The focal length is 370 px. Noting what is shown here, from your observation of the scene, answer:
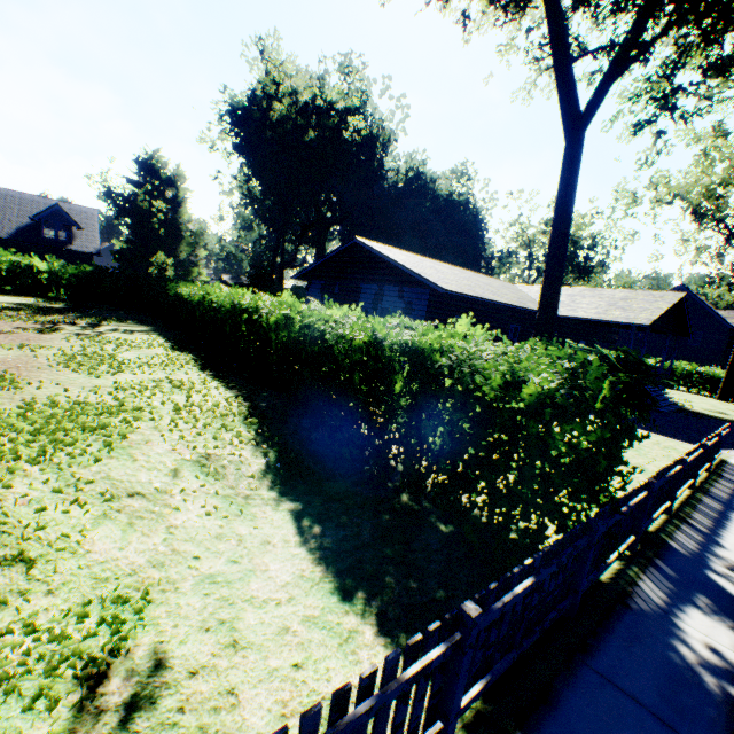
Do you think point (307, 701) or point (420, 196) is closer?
point (307, 701)

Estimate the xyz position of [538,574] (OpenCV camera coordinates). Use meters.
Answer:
(1.64, 1.98, 3.52)

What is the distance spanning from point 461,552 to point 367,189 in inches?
1901

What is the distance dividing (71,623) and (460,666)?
361 centimetres

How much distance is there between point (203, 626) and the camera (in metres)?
3.68

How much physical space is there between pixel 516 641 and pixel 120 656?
3.69 metres

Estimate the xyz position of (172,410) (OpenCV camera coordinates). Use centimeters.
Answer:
(-376, 83, 709)

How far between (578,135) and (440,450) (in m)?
11.0

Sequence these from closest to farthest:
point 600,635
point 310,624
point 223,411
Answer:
point 310,624
point 600,635
point 223,411

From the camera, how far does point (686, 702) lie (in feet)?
11.6

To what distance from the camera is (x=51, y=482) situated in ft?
15.2

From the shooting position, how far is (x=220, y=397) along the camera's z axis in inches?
334

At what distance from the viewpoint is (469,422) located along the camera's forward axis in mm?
5383

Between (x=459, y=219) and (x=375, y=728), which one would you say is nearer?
(x=375, y=728)

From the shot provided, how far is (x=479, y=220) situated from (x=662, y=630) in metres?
57.9

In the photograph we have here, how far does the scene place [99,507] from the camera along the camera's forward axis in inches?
180

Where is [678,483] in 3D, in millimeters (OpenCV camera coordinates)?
(6420, 2400, 7566)

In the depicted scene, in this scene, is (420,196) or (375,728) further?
(420,196)

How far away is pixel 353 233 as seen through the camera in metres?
54.5

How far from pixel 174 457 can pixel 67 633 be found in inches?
103

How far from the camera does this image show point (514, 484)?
179 inches

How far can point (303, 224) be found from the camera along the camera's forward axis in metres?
57.6

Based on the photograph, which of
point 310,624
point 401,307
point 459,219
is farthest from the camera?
point 459,219
